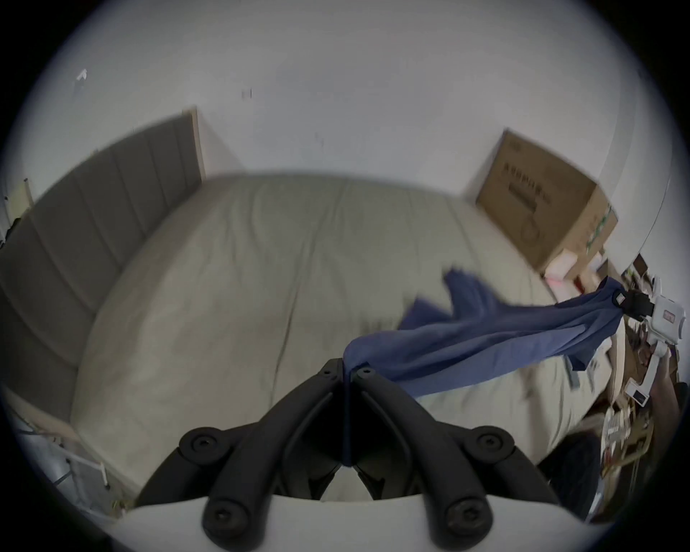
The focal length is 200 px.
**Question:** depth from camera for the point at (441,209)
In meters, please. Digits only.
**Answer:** 0.808

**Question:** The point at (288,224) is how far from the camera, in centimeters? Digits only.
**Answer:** 55.2

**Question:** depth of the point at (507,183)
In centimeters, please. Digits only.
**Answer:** 73.6

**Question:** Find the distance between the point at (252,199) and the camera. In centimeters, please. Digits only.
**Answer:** 63.0

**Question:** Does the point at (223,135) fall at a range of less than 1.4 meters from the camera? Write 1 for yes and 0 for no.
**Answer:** 1

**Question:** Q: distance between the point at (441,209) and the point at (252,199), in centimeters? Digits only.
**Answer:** 76.8

